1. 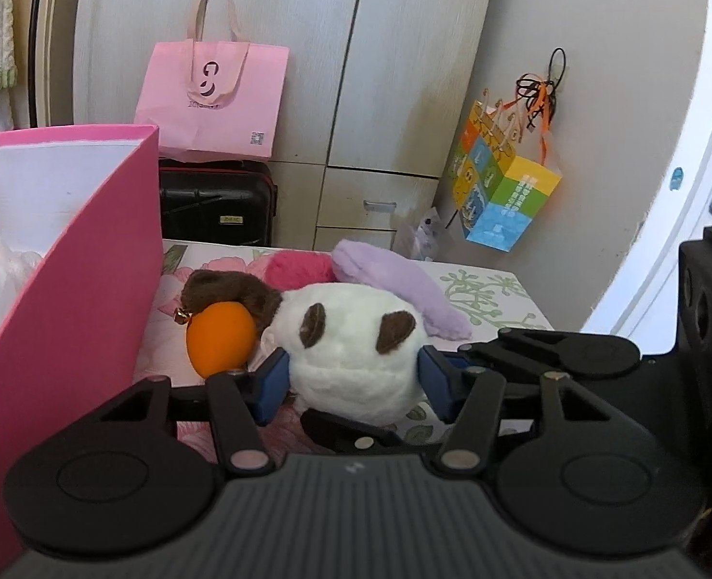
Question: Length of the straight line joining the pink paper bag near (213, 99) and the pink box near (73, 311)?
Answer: 688mm

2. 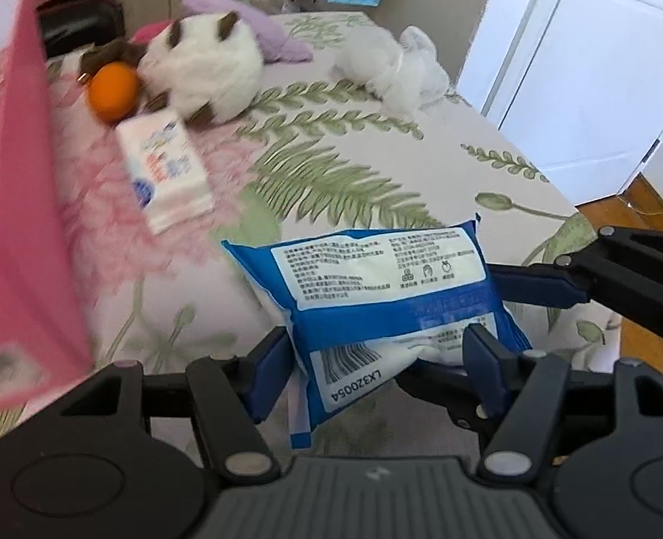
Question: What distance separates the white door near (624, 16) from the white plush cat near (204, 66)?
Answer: 826mm

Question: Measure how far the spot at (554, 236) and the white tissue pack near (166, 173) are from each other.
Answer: 259mm

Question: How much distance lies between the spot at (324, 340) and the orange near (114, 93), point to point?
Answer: 232mm

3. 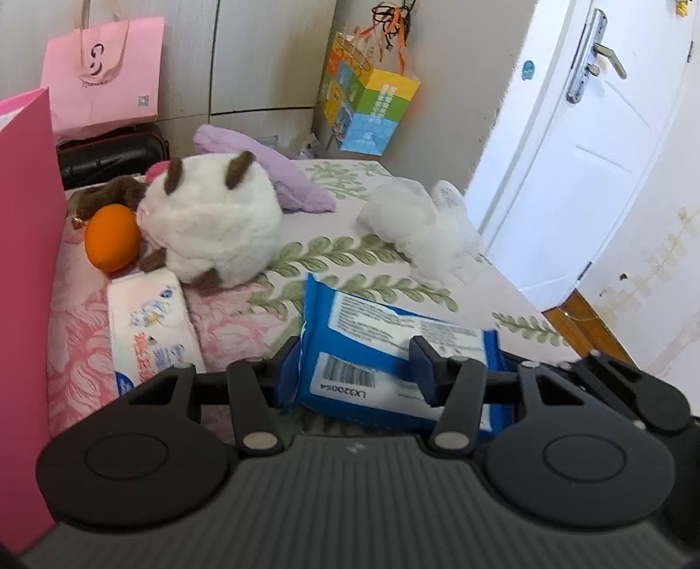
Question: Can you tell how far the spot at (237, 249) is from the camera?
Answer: 158mm

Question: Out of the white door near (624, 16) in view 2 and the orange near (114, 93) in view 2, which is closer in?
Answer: the orange

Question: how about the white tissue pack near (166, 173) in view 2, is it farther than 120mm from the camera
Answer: yep

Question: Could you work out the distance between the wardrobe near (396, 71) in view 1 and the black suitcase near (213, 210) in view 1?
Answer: 565mm

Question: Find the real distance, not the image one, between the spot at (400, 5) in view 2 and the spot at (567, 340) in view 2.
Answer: 678mm

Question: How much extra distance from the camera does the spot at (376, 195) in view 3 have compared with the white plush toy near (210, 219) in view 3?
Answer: 88mm

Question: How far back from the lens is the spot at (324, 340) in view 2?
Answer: 150mm

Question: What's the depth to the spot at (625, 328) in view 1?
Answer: 511mm

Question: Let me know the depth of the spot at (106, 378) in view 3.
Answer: 123mm

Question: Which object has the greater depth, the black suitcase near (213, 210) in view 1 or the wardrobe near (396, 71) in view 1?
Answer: the wardrobe

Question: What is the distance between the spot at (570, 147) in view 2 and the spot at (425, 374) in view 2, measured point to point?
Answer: 1022mm

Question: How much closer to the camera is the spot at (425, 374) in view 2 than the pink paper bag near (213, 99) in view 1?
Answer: 467mm

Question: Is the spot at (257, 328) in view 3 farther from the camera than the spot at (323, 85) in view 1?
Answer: nope

